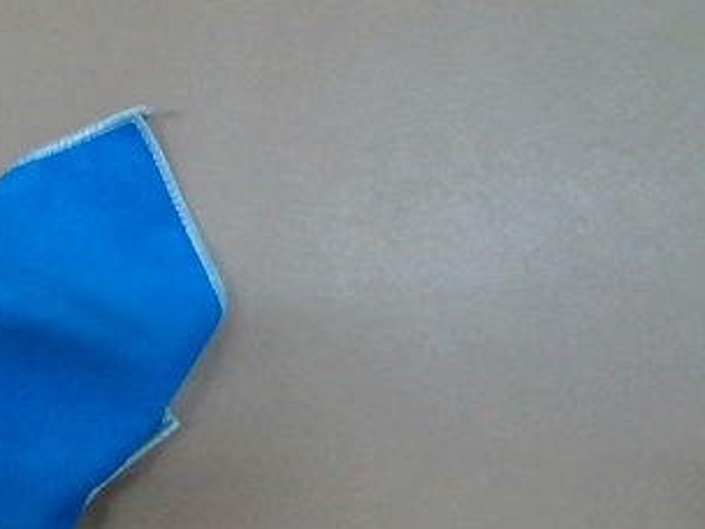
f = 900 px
**Question:** the cloth located at (24, 370) further than 300 millimeters from cam
**Answer:** Yes

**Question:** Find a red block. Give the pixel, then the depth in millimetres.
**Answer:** Red block not visible

**Question:** Give the depth of the surface at (367, 339) relative to the camera. [millimetres]
**Answer:** ~482 millimeters

**Question:** From where this photo was taken, how far away is the surface at (314, 351) in millimetres?
**Answer:** ~480 millimeters

